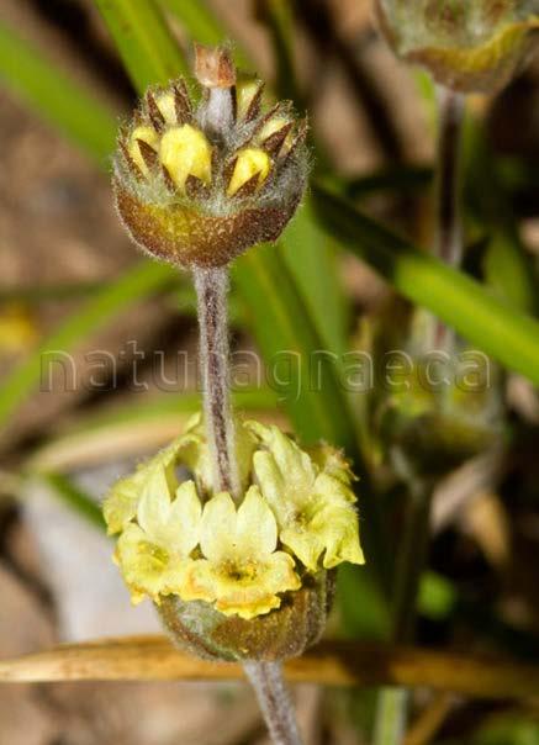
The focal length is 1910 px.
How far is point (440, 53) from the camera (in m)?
0.196
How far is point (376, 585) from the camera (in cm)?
23.6
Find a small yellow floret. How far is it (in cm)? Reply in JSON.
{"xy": [185, 154], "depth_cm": 14.2}
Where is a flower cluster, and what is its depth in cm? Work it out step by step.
Pixel: (227, 530)
Edge pixels: (119, 538), (355, 508)
Size in pixels = √((355 - 119)² + (538 - 508)²) = 238 px
Real size ≈ 2.0 cm
Distance = focal length · real size / size in pixels = 1910 · 2.0 / 238 = 16.1 cm
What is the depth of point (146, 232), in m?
0.145
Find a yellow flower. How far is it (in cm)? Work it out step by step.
Pixel: (210, 167)
Edge pixels: (153, 255), (262, 85)
Size in pixels = √((262 - 153)² + (255 - 85)²) = 202 px
Real size ≈ 1.5 cm
Distance = focal length · real size / size in pixels = 1910 · 1.5 / 202 = 14.2 cm
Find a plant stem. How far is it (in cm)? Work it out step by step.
Pixel: (231, 475)
Edge pixels: (201, 271), (279, 741)
Size in pixels = √((279 - 201)² + (741 - 271)²) = 476 px
Real size ≈ 3.9 cm
Distance = focal length · real size / size in pixels = 1910 · 3.9 / 476 = 15.6 cm
